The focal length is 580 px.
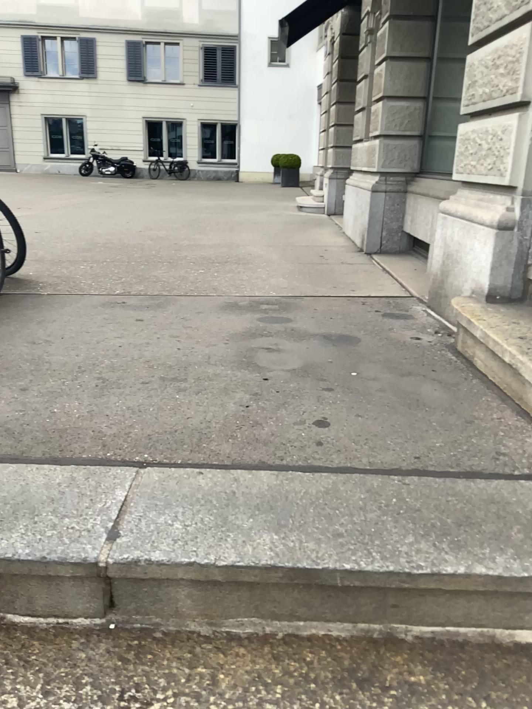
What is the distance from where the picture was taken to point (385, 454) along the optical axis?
1.51 metres

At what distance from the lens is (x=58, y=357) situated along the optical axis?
2.26 meters

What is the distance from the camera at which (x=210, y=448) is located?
1.50m

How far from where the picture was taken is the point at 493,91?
2543 millimetres

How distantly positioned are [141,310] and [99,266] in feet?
5.89

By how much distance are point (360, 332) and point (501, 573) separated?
1763 millimetres

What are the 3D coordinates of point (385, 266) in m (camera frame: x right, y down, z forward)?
(1.01, -0.68, 4.90)

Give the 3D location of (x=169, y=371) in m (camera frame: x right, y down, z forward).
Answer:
(-0.35, 0.09, 2.12)

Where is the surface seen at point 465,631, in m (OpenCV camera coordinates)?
(0.39, 0.56, 1.14)

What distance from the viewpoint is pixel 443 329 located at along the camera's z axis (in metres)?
2.80

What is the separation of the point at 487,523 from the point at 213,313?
2159 millimetres

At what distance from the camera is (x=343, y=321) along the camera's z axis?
2.99 metres

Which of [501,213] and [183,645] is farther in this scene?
[501,213]

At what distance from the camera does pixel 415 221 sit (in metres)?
4.70

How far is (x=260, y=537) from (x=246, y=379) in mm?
929

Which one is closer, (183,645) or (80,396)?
(183,645)

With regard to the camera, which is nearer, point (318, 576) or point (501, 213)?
point (318, 576)

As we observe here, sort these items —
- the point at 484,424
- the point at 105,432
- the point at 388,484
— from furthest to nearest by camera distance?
the point at 484,424
the point at 105,432
the point at 388,484

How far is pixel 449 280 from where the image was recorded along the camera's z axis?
2742 millimetres

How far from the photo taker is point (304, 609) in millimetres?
1139

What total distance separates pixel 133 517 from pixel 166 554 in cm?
13

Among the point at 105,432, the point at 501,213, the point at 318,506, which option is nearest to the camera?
the point at 318,506

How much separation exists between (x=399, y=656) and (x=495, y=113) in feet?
7.26
